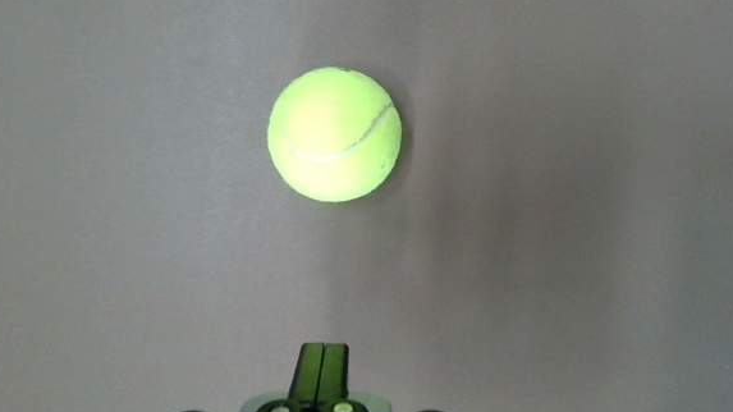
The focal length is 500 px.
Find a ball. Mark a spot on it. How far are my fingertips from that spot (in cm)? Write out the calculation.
Where the fingertips would meet: at (323, 372), depth ≈ 16.4 cm
Ball: at (335, 136), depth ≈ 22.0 cm
Forward = object depth - fingertip depth = 22.0 - 16.4 = 5.6 cm
Right of the fingertips ≈ 0.2 cm
Down from the fingertips ≈ -8.4 cm
Distance = sqrt(forward^2 + right^2 + down^2) = sqrt(5.6^2 + 0.2^2 + (-8.4)^2) = 10.1 cm
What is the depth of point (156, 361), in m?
0.294
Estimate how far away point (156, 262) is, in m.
0.287
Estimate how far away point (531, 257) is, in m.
0.283
